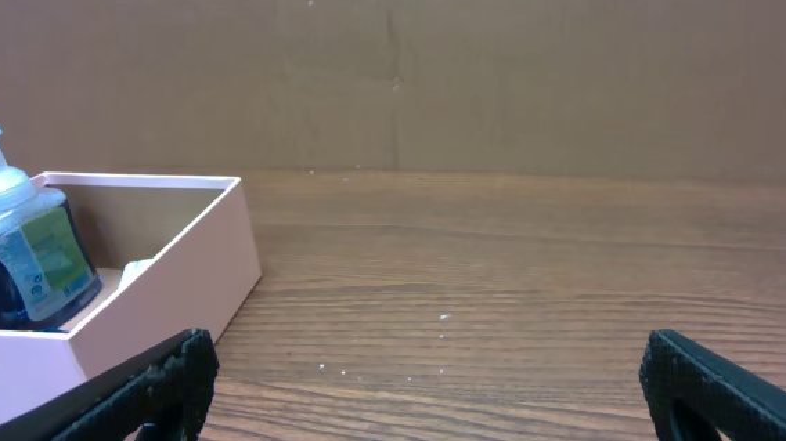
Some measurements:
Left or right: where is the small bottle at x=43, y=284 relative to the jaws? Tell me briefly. Easy: left.
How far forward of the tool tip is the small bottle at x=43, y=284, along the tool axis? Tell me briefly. Still 21.3 cm.
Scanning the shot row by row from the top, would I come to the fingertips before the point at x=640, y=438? Yes.
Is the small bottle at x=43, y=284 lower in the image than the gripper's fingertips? No.
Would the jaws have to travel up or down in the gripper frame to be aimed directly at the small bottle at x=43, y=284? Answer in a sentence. Move the gripper down.
